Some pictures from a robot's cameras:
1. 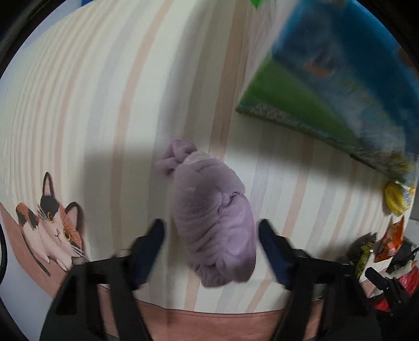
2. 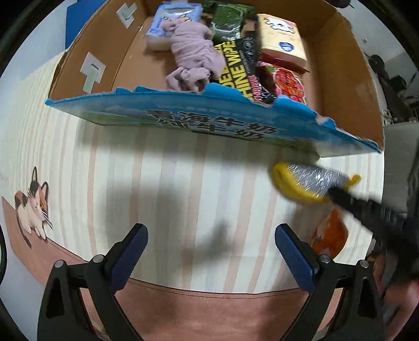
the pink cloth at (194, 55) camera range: 13.8cm.
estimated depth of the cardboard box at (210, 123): 14.6cm.
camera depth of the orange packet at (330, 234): 16.7cm.
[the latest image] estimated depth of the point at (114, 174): 19.3cm.
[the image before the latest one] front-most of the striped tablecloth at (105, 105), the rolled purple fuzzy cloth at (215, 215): The rolled purple fuzzy cloth.
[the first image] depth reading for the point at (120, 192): 12.1cm.
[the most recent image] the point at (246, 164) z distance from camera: 19.7cm.
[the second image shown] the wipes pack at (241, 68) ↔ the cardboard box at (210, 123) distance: 7.6cm.
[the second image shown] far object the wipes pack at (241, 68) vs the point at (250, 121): The wipes pack at (241, 68).
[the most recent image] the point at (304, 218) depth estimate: 19.9cm.
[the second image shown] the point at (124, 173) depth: 19.3cm.
